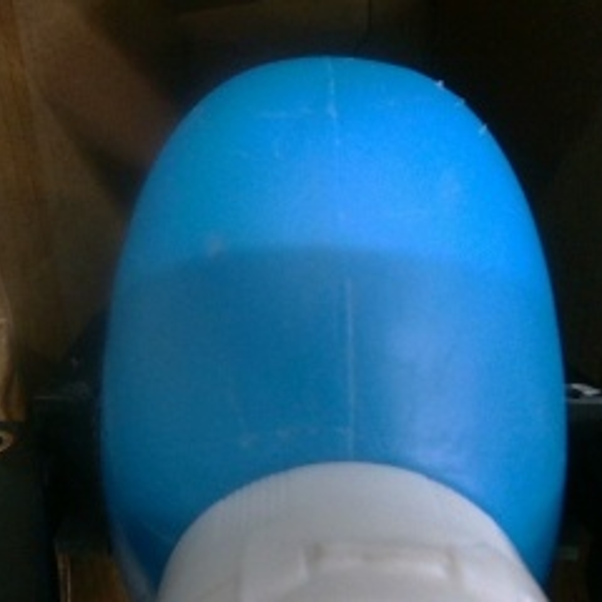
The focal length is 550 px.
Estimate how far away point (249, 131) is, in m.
0.072
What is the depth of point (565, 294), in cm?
8.9
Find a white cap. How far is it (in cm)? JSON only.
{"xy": [337, 548], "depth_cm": 5.0}
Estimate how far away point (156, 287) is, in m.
0.070
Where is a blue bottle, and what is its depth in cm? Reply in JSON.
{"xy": [337, 312], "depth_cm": 6.3}
